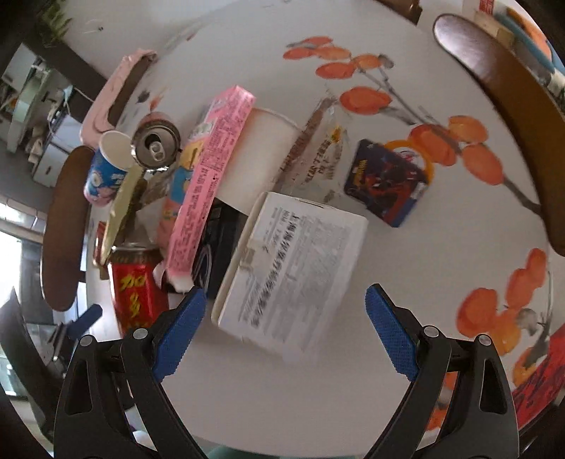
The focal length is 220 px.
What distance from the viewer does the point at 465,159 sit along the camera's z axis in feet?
0.498

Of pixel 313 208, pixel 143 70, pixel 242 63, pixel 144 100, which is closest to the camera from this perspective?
pixel 313 208

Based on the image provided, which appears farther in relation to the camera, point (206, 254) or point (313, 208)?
point (206, 254)

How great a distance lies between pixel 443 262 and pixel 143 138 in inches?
11.91

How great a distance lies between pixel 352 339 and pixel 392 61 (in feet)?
1.108

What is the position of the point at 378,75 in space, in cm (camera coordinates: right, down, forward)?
(11.7, -19.5, 20.1)

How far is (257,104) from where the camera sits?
0.237m

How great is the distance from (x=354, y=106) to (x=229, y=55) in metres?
0.289

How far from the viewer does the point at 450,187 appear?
153 mm

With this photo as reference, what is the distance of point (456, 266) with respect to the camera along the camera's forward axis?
137mm

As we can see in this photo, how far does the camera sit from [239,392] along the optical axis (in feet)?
0.526

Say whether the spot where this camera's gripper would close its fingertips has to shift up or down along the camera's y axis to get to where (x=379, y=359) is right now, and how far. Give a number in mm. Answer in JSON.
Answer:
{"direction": "down", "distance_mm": 67}

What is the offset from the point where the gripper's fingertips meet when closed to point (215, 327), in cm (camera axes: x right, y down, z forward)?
(-6.7, 5.6, 5.3)

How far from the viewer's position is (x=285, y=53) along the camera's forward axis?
25.7 cm

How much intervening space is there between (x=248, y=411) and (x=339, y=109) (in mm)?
323

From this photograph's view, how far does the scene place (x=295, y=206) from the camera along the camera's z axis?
0.122m

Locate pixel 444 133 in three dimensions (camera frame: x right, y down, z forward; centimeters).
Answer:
(16.6, -10.1, 16.4)

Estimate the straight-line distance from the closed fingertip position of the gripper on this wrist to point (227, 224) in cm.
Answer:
7.4

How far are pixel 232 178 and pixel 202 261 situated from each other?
0.071 metres

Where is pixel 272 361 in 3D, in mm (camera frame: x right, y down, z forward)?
(-12, 113, 162)

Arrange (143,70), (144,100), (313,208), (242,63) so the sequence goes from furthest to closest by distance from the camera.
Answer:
(143,70)
(144,100)
(242,63)
(313,208)

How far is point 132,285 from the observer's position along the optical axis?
0.497ft

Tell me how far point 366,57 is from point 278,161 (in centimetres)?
23.4

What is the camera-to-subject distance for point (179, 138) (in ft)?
0.665

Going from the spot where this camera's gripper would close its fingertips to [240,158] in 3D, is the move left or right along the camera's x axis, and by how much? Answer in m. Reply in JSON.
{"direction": "left", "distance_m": 0.034}

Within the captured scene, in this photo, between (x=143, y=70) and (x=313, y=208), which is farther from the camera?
(x=143, y=70)

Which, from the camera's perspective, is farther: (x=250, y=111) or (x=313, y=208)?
(x=250, y=111)
